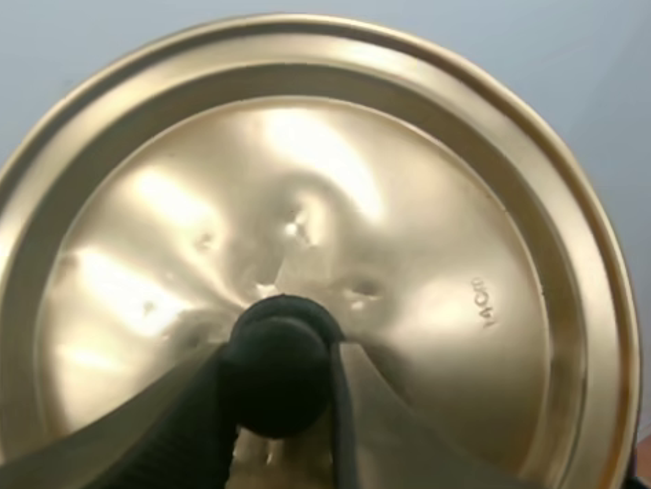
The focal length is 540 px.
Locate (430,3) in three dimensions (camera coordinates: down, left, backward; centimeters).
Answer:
(-19.9, -8.6, -43.4)

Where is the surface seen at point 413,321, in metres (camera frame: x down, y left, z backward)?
(0.021, -0.025, -0.149)

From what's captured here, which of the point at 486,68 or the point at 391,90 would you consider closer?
the point at 391,90

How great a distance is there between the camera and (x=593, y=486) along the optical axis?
135 millimetres

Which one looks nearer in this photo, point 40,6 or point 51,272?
point 51,272

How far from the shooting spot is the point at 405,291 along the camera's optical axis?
5.91 inches

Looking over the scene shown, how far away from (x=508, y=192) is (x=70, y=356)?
0.132 metres

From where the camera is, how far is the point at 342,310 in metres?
0.148

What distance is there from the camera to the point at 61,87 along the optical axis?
0.344m

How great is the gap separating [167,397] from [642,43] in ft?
1.993

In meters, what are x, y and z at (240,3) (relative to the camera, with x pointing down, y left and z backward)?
(-0.170, 0.060, -0.374)

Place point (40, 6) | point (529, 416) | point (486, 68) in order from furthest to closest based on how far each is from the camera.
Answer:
point (486, 68) → point (40, 6) → point (529, 416)

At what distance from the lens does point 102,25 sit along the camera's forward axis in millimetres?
345

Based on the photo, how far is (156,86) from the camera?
5.95 inches

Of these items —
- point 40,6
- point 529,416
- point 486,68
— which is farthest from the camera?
point 486,68

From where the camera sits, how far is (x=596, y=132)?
54.7 cm

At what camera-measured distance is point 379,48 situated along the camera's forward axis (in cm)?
15.0

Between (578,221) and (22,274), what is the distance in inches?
6.06

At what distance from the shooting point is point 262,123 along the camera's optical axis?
15.6 centimetres

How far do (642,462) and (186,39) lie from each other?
0.769 metres

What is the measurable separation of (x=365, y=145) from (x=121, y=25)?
26.8 cm

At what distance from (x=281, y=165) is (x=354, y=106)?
28 mm

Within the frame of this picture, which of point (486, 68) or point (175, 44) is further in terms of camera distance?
point (486, 68)
